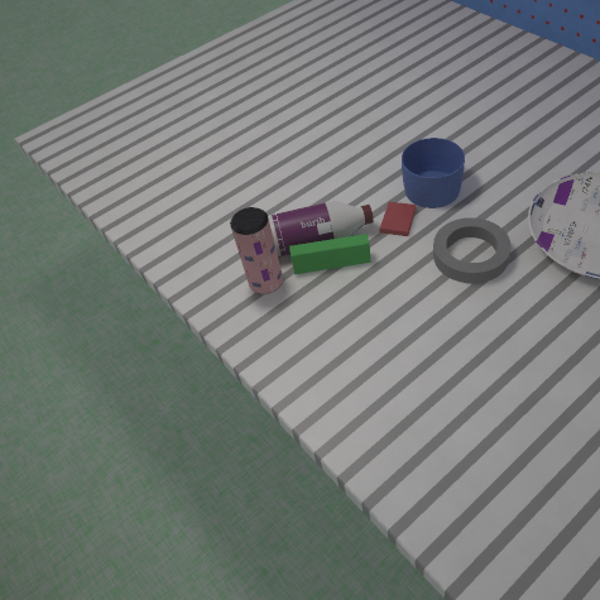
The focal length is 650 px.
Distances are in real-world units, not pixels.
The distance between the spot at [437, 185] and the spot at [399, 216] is 8cm.
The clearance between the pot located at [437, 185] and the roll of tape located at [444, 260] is 6cm.
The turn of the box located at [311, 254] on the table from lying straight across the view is 5 deg.
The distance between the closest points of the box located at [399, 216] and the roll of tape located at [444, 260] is 5cm.
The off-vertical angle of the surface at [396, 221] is 90 deg.
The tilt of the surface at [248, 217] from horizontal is 0 deg.
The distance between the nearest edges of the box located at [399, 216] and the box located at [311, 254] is 5cm.
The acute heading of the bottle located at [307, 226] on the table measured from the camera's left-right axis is 11 deg.
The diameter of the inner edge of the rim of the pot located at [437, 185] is 10cm.
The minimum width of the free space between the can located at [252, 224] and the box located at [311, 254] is 2cm.
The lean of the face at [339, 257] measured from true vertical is 0 deg.
